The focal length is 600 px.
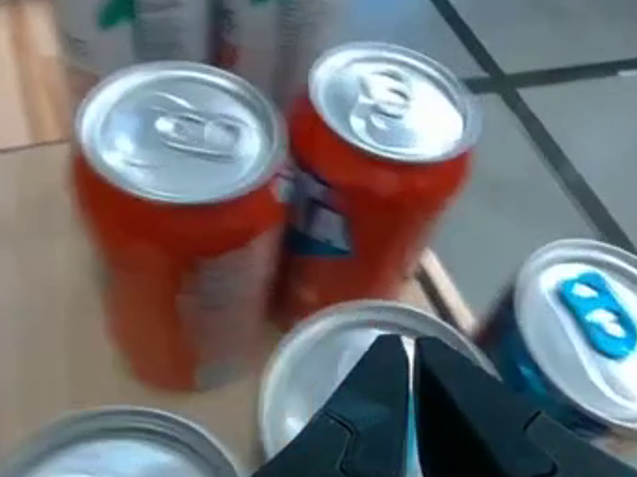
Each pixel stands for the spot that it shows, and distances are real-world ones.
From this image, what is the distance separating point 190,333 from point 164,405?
2.24 inches

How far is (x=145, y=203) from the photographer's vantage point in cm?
16.0

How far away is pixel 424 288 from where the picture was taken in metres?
0.317

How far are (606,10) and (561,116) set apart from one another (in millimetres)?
728

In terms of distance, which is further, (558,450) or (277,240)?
(277,240)

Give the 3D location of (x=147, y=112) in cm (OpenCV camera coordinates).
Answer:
(-4.7, -3.5, 17.3)

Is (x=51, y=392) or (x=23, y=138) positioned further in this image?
(x=23, y=138)

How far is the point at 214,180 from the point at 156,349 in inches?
3.22

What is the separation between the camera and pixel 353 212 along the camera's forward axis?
0.634 feet

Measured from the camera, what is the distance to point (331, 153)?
0.185 m

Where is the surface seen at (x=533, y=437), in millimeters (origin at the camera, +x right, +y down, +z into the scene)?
(24, 23, 66)

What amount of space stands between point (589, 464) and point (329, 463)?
1.06 inches

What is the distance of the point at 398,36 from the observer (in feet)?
6.302

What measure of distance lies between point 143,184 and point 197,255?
2.4cm

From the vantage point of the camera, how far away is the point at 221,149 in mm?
171

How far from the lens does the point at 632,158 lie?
69.23 inches

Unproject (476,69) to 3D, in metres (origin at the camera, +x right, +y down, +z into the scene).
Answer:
(0.498, -0.530, 1.883)

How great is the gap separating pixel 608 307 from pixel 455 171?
0.221ft

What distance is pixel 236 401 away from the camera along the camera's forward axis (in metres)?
0.252

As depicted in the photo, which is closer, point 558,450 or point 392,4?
point 558,450

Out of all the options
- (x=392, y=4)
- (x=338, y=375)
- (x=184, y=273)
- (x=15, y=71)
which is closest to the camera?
(x=338, y=375)

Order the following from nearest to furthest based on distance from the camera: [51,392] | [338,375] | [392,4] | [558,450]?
[558,450] < [338,375] < [51,392] < [392,4]

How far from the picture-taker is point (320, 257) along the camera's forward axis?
215 millimetres
